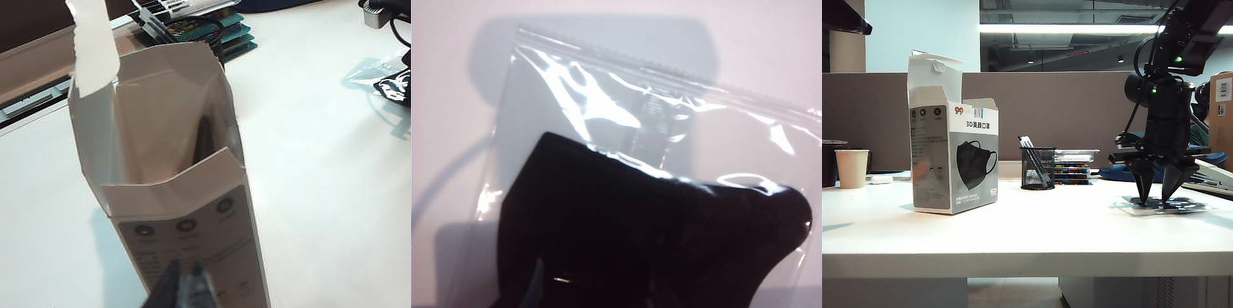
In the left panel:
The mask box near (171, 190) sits 0.11 m from the gripper's fingertips.
